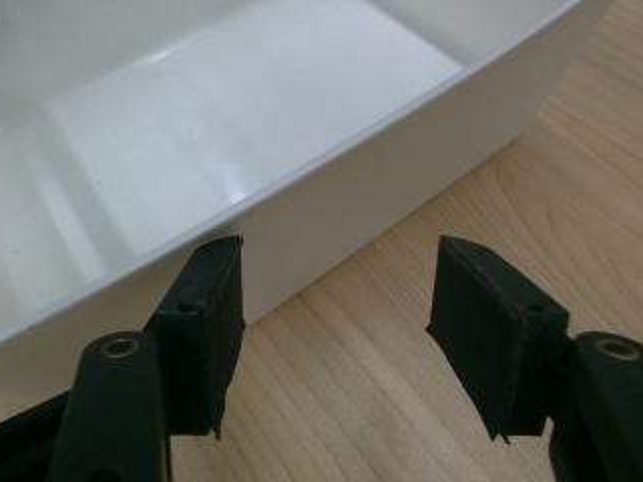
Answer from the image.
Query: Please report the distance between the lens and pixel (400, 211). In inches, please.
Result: 7 inches.
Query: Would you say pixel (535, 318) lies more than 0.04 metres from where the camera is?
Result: Yes.
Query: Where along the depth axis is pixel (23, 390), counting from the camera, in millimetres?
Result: 91 millimetres.
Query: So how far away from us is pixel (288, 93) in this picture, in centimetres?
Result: 24 centimetres.
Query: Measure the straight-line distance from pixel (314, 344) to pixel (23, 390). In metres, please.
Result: 0.10 metres.
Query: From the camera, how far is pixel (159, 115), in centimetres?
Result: 24 centimetres.
